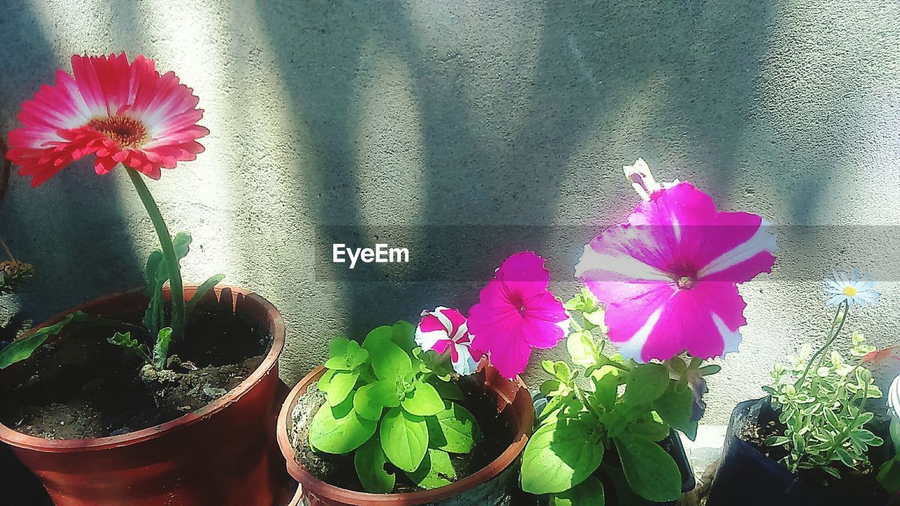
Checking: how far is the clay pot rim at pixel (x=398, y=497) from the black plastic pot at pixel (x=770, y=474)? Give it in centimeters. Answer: 20.1 cm.
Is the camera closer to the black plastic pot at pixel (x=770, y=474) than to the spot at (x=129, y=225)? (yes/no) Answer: Yes.
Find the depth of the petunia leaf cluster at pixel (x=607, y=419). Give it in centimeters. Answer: 41.9 cm.
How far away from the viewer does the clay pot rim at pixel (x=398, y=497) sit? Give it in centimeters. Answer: 41.6 cm.
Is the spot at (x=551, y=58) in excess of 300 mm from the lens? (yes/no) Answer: Yes.
